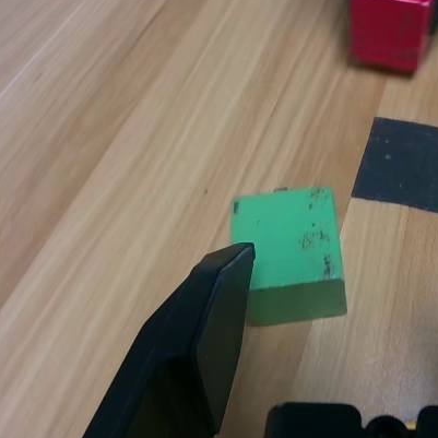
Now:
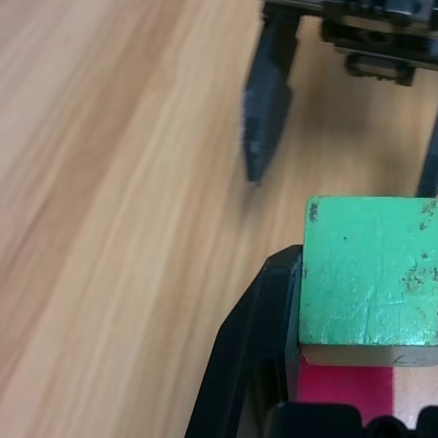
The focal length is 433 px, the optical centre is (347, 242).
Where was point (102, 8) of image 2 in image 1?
out of view
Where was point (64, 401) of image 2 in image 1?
[164, 144]
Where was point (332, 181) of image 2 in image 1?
hidden
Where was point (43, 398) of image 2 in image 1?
[147, 140]
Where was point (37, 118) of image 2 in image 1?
out of view
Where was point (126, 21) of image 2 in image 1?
out of view
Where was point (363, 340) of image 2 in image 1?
moved
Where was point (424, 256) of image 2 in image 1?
moved
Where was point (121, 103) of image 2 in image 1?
out of view
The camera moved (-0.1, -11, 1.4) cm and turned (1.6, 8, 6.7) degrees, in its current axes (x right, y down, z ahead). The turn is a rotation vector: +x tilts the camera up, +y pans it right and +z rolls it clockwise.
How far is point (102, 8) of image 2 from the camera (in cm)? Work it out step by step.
Same point in image 1: out of view, so can't triangulate
Depth ≈ 36.9 cm
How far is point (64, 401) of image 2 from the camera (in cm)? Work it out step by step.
Same point in image 1: (164, 144)
Lens distortion: small
With the camera's turn undone = (164, 144) rotated by (-1.6, -8, -6.7) degrees = (79, 177)
Shift in y = 177 − 401 = -224 px
Pixels from centre = 177 − 242 = -65 px
Depth = (focal length × move down − pixels from centre × move ahead) ÷ shift = (433 × (-11) − (-65) × 1.4) ÷ (-224) = (-4763 − (-91)) ÷ (-224) = -4672 ÷ (-224) = 20.9 cm
